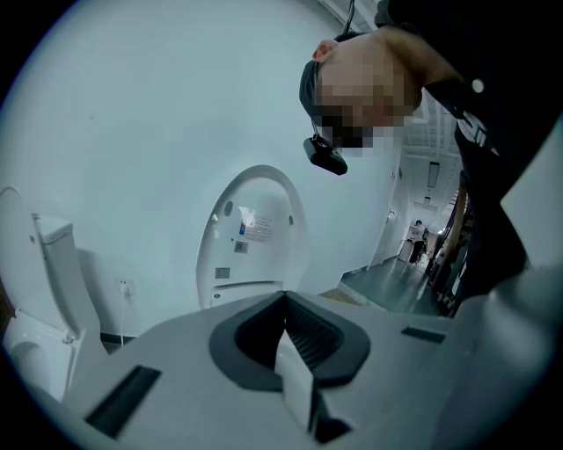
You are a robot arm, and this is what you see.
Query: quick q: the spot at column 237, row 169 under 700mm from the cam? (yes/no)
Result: yes
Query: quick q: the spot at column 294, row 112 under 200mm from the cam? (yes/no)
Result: no
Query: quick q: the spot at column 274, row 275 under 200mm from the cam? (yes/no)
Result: no
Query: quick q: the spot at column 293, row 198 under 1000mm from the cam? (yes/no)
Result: yes
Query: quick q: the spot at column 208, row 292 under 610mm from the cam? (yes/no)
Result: yes
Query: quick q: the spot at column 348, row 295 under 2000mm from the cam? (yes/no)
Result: yes
